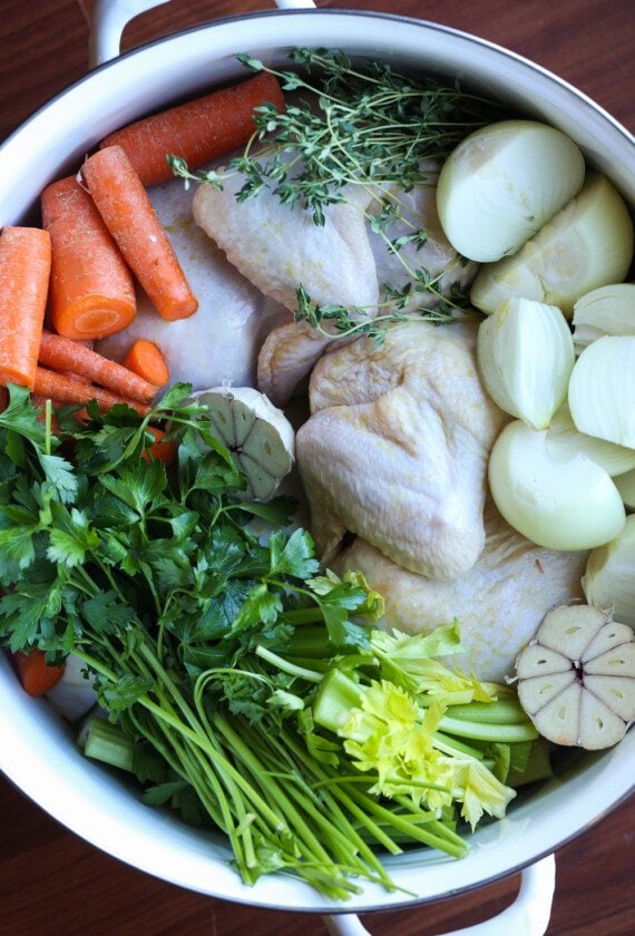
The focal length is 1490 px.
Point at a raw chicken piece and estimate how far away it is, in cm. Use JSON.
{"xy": [401, 447], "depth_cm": 68.5}
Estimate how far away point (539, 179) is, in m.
0.668
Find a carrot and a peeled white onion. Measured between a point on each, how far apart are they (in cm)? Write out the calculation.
Carrot: at (195, 128), depth ≈ 71.1 cm
Peeled white onion: at (506, 186), depth ≈ 66.6 cm
Difference across the image ≈ 14.7 cm
Depth difference = 71.1 - 66.6 = 4.5 cm
Distance = √(difference across the image² + depth difference²) = √(14.7² + 4.5²) = 15.4 cm
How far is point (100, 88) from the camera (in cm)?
66.6
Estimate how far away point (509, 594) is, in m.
0.693
